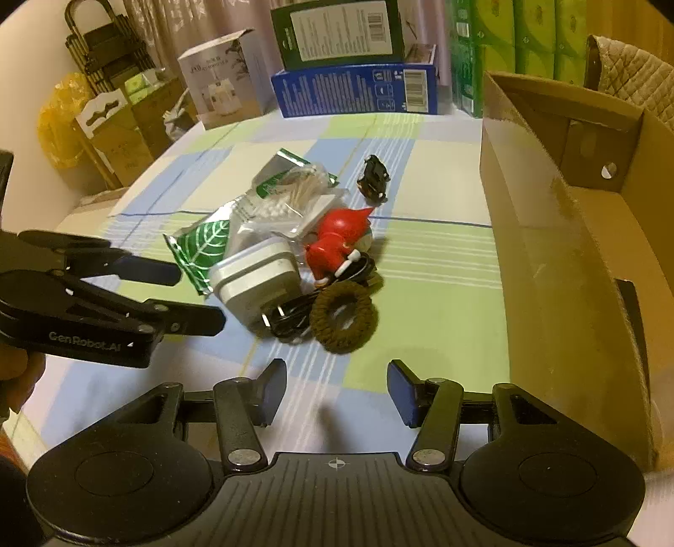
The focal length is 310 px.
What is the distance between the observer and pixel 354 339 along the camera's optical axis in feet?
0.72

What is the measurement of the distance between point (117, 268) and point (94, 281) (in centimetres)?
23.0

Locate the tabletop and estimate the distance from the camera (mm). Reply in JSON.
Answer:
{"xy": [421, 295], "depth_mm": 245}

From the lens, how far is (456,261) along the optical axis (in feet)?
0.85

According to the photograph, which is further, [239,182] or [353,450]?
[239,182]

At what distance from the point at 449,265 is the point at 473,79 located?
35.0 centimetres

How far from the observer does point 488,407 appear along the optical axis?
3.15 inches

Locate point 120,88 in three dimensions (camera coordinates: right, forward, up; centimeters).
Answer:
(-109.4, 107.8, 104.0)

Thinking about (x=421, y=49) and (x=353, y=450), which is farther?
(x=421, y=49)

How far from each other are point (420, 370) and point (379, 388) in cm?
3.0

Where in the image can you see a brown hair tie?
(343,317)

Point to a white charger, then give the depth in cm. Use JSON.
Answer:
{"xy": [253, 273], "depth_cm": 21.1}

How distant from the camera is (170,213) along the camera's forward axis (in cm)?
39.8

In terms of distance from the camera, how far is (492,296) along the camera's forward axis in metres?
0.23

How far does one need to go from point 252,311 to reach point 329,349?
63mm

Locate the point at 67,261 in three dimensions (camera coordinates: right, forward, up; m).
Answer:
(-0.168, 0.144, 0.019)

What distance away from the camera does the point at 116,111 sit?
3.634ft

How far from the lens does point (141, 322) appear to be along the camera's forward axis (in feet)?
0.42

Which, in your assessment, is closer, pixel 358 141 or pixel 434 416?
pixel 434 416

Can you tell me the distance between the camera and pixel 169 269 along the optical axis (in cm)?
21.0
